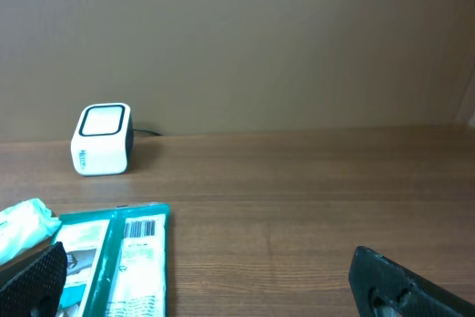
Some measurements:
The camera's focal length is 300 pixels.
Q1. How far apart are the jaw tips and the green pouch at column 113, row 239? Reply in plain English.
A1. The Euclidean distance from the gripper fingertips to the green pouch at column 113, row 239 is 268 millimeters.

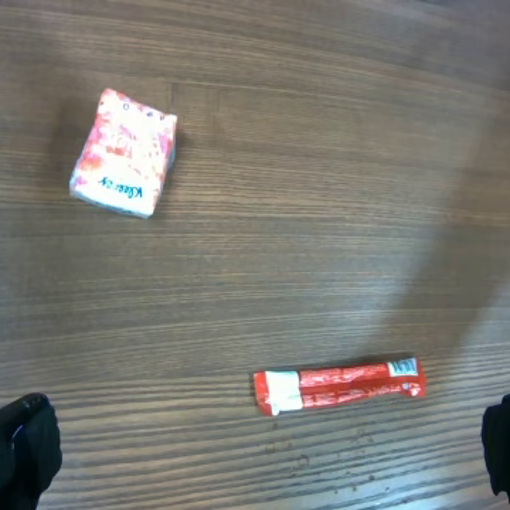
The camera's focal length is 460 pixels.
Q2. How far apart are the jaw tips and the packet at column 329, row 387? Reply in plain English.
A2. The Euclidean distance from the gripper fingertips to the packet at column 329, row 387 is 279 millimeters.

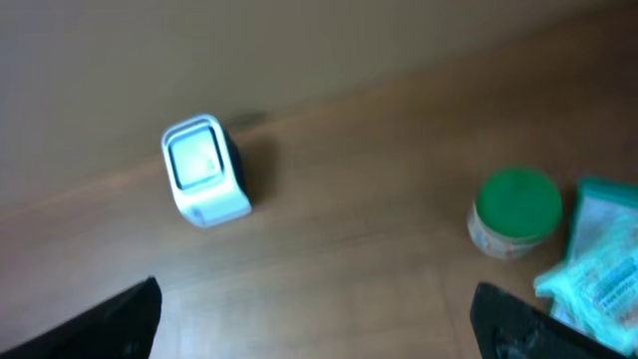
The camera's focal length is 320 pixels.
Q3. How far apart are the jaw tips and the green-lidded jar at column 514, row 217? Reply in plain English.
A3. The Euclidean distance from the gripper fingertips to the green-lidded jar at column 514, row 217 is 263 millimeters.

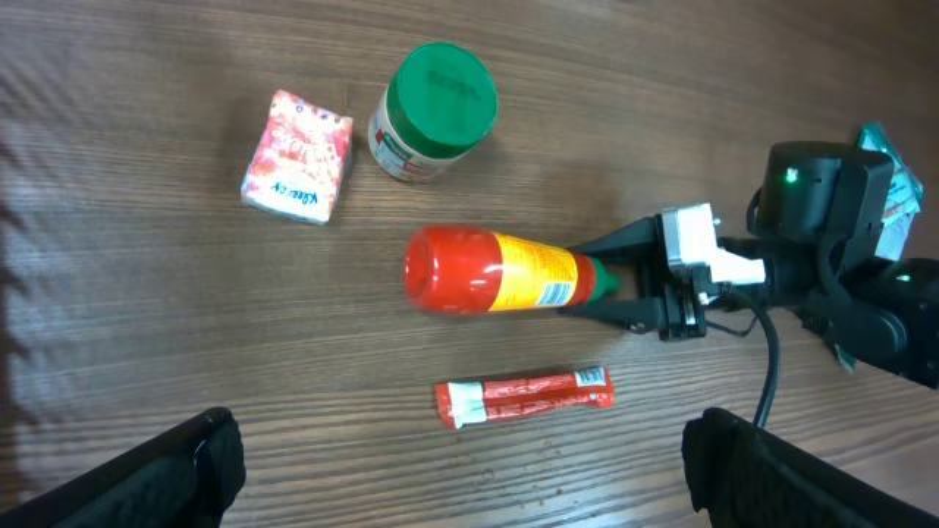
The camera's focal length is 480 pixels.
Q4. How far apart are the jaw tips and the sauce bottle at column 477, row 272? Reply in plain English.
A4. The Euclidean distance from the gripper fingertips to the sauce bottle at column 477, row 272 is 213 millimeters.

